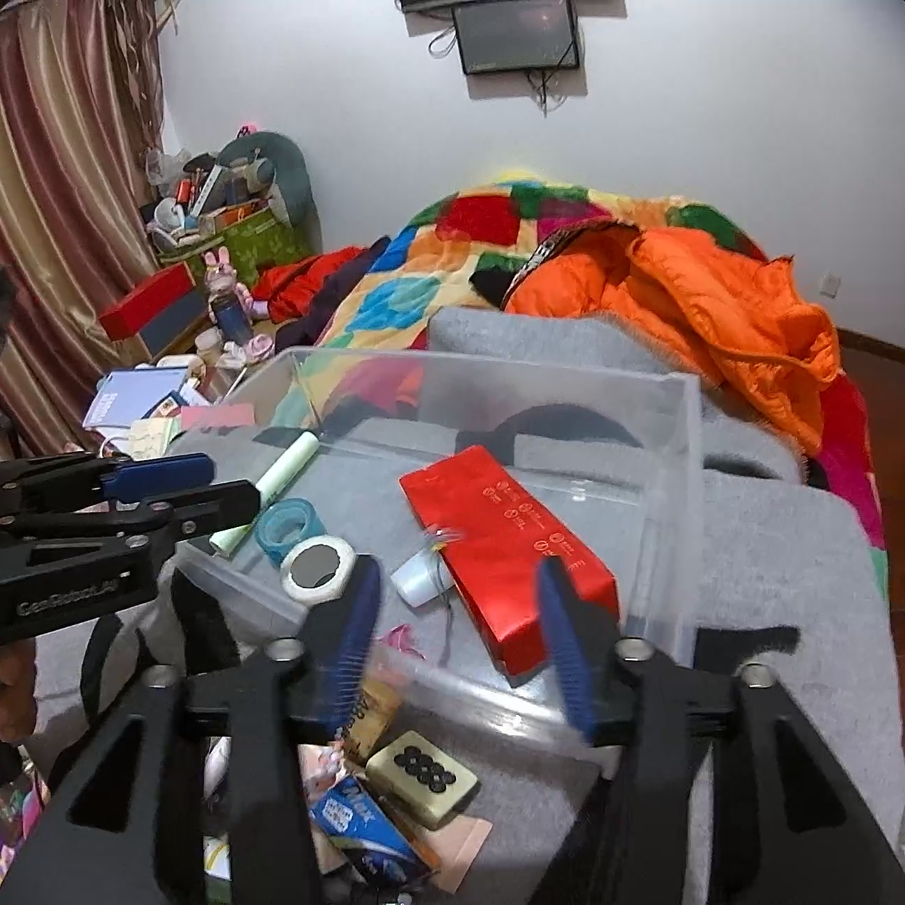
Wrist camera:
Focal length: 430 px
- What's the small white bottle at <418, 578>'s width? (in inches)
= 1
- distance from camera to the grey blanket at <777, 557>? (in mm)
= 172
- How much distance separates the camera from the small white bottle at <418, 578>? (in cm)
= 19
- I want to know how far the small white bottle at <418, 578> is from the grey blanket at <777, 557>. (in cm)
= 18
